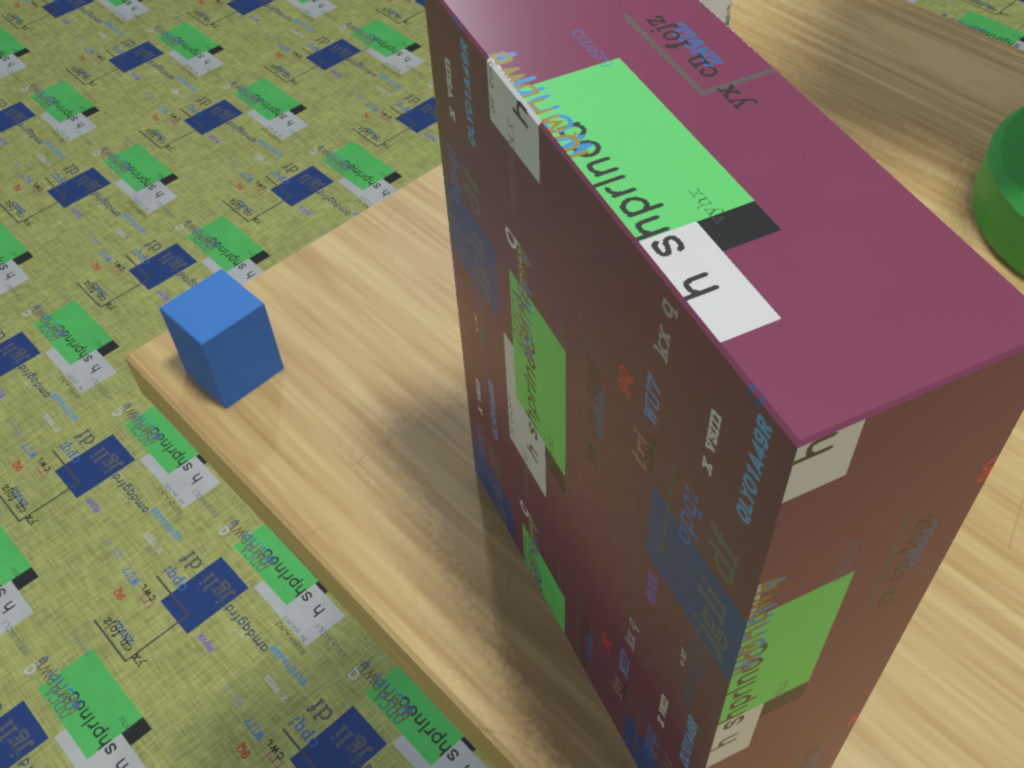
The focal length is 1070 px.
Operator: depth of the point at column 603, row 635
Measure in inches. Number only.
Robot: 13.6
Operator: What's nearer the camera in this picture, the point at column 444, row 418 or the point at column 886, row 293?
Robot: point at column 886, row 293
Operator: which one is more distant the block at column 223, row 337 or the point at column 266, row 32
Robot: point at column 266, row 32
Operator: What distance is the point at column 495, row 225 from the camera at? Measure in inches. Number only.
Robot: 11.6
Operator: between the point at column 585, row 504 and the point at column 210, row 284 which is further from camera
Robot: point at column 210, row 284
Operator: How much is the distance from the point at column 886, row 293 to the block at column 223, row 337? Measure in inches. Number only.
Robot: 12.3
